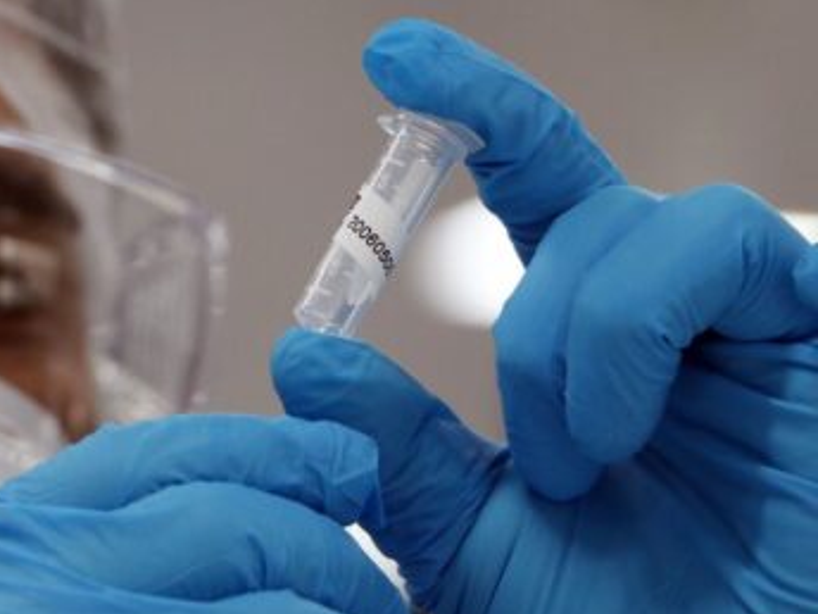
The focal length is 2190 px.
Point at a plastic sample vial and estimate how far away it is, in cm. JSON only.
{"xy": [384, 220], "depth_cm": 37.6}
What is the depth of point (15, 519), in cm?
36.1
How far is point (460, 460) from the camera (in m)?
0.40
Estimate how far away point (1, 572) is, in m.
0.36
